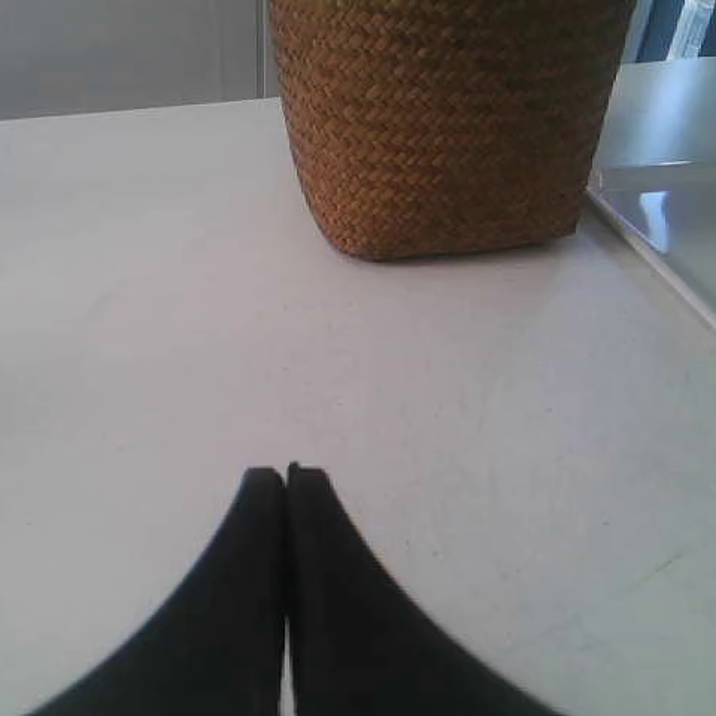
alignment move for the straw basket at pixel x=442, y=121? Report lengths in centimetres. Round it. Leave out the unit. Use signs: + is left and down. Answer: -9, -4
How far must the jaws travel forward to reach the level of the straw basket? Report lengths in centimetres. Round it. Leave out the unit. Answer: 31
